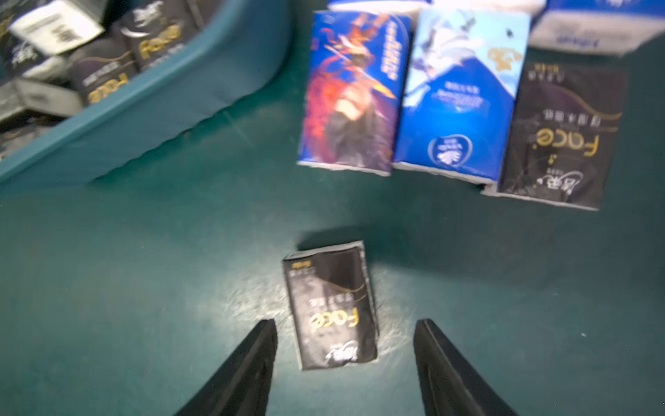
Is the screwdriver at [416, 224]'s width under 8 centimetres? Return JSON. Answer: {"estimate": null}
Where in the image can you see a single black pack? Return JSON. Answer: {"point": [333, 306]}
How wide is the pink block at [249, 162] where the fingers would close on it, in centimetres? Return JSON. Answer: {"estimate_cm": null}
